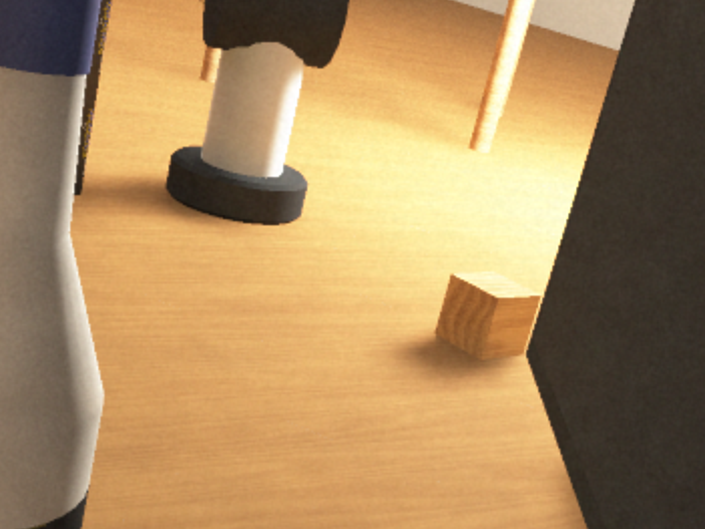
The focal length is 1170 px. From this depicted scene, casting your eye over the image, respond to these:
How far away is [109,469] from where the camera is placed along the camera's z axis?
52.6 cm

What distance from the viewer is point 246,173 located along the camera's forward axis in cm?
98.3

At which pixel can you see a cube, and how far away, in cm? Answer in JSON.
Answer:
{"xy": [487, 314], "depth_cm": 78.3}

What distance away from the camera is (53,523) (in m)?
0.263

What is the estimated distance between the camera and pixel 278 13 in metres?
0.936

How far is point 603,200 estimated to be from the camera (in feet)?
1.579

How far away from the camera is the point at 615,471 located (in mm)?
381

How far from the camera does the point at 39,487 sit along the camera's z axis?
0.838 feet
